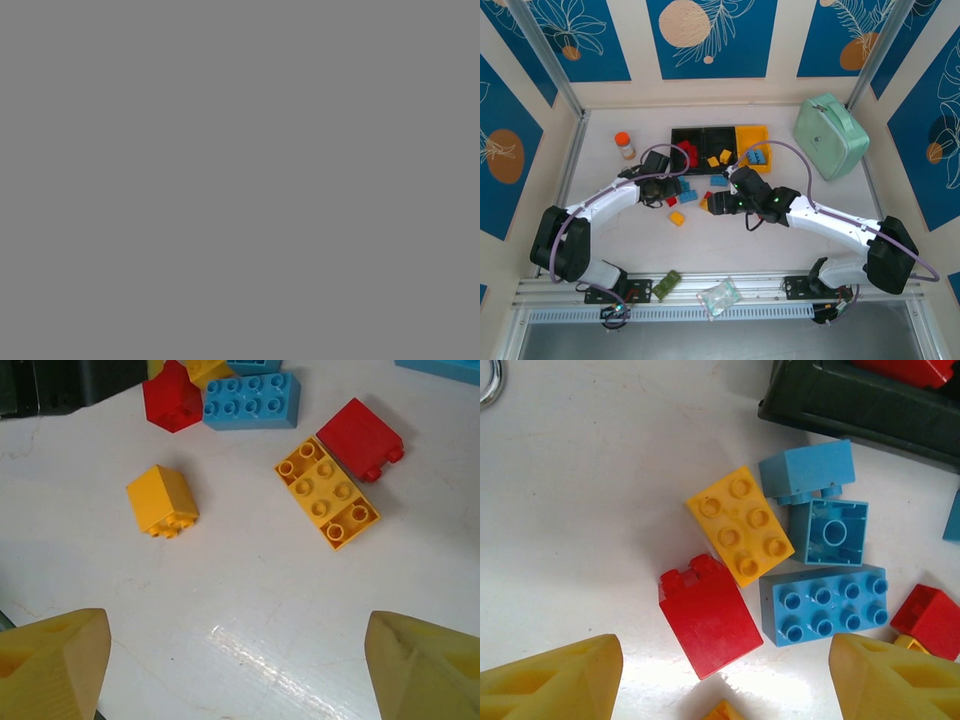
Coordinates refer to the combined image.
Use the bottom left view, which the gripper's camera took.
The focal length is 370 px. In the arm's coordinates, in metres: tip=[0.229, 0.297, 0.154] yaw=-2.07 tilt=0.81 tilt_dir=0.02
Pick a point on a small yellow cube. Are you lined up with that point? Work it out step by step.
Small yellow cube: pixel (164, 500)
Spot straight below the gripper: (349, 598)
Error right in the image ~ -0.112 m
Error up in the image ~ 0.061 m
Image right, in the arm's axes = (cos(yaw), sin(yaw)) = (cos(-2.07), sin(-2.07)) = (-0.479, -0.878)
Image up, in the arm's axes = (-sin(yaw), cos(yaw)) = (0.878, -0.479)
Move = error right * image right + error up * image up = -0.112 * (-0.479, -0.878) + 0.061 * (0.878, -0.479) = (0.107, 0.069) m
New position = tip + move = (0.229, 0.297) + (0.107, 0.069) = (0.336, 0.366) m
Length of the move = sqrt(0.107**2 + 0.069**2) = 0.127 m
Lined up (within 0.02 m)? 0.127 >= 0.02, so no
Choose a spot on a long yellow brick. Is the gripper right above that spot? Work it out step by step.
Long yellow brick: pixel (328, 493)
Spot straight below the gripper: (349, 598)
Error right in the image ~ -0.004 m
Error up in the image ~ 0.058 m
Image right, in the arm's axes = (cos(yaw), sin(yaw)) = (cos(-2.07), sin(-2.07)) = (-0.479, -0.878)
Image up, in the arm's axes = (-sin(yaw), cos(yaw)) = (0.878, -0.479)
Move = error right * image right + error up * image up = -0.004 * (-0.479, -0.878) + 0.058 * (0.878, -0.479) = (0.053, -0.024) m
New position = tip + move = (0.229, 0.297) + (0.053, -0.024) = (0.282, 0.273) m
Length of the move = sqrt(0.053**2 + (-0.024)**2) = 0.058 m
Lined up (within 0.02 m)? 0.058 >= 0.02, so no
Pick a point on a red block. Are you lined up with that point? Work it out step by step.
Red block: pixel (362, 438)
Spot straight below the gripper: (349, 598)
Error right in the image ~ 0.015 m
Error up in the image ~ 0.089 m
Image right, in the arm's axes = (cos(yaw), sin(yaw)) = (cos(-2.07), sin(-2.07)) = (-0.479, -0.878)
Image up, in the arm's axes = (-sin(yaw), cos(yaw)) = (0.878, -0.479)
Move = error right * image right + error up * image up = 0.015 * (-0.479, -0.878) + 0.089 * (0.878, -0.479) = (0.071, -0.056) m
New position = tip + move = (0.229, 0.297) + (0.071, -0.056) = (0.300, 0.241) m
Length of the move = sqrt(0.071**2 + (-0.056)**2) = 0.090 m
Lined up (within 0.02 m)? 0.090 >= 0.02, so no
